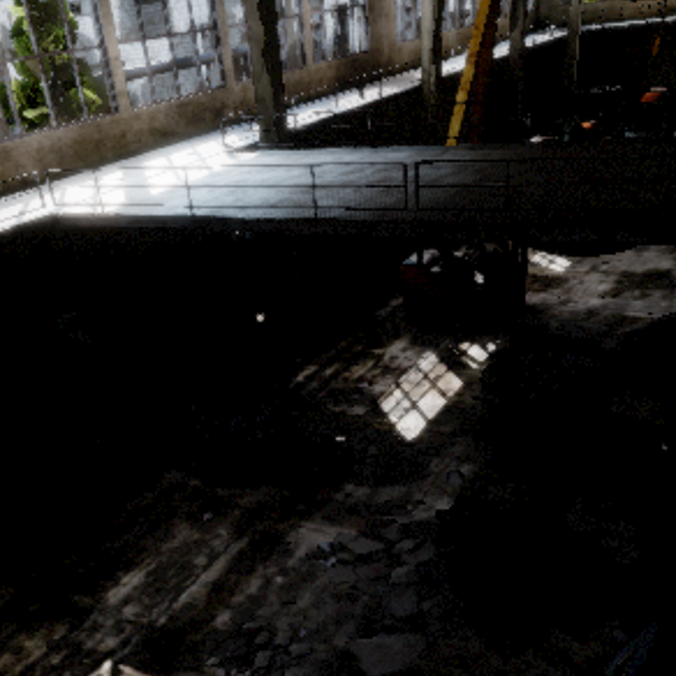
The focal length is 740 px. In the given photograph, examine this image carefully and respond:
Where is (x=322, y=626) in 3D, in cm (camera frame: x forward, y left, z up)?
(864, 18, -356)

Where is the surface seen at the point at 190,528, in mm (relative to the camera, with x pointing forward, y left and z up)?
(10757, 2246, -2915)

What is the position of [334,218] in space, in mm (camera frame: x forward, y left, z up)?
(10314, 104, 1451)

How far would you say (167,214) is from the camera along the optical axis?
11712 mm

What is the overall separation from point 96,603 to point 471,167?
338 inches

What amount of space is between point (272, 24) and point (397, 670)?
13.7 m

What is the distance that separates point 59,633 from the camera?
8.74m

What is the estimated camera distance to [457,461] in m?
12.0

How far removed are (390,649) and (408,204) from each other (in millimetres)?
5806

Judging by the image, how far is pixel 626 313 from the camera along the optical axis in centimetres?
1736

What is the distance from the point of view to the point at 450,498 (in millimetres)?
11081

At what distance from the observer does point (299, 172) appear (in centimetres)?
1371

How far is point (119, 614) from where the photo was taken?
9.02m

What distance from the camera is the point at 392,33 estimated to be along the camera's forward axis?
1131 inches

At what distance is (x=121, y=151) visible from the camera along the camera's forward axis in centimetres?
1758
